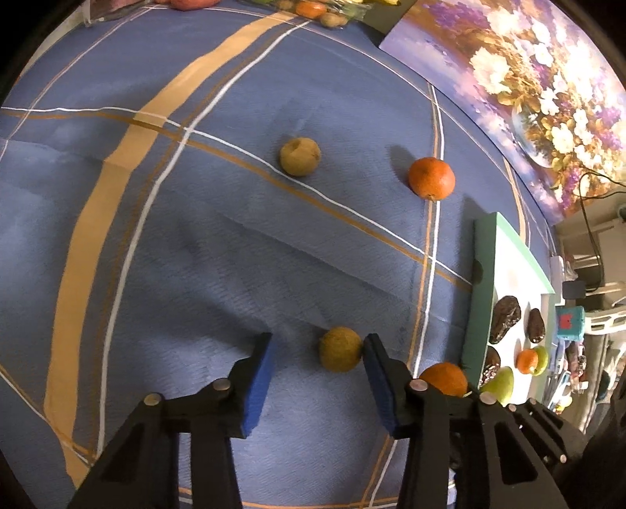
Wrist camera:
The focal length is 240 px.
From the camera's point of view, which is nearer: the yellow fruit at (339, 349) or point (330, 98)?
The yellow fruit at (339, 349), by the look of it.
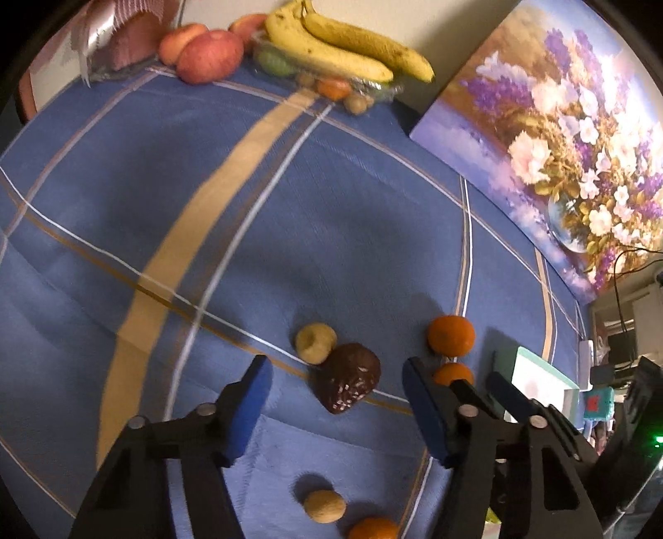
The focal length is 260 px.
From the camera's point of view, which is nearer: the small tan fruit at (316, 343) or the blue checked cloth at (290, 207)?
The small tan fruit, by the look of it.
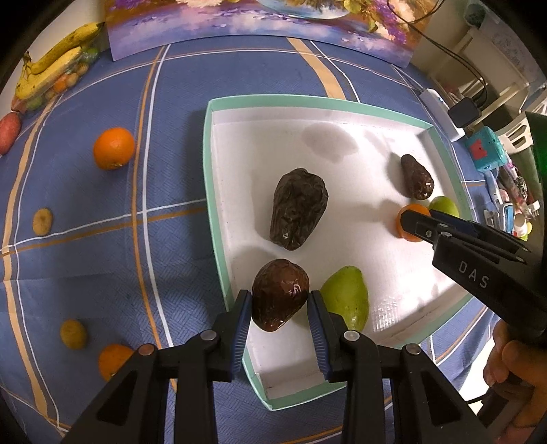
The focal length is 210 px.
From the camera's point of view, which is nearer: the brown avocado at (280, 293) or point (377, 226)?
The brown avocado at (280, 293), by the look of it.
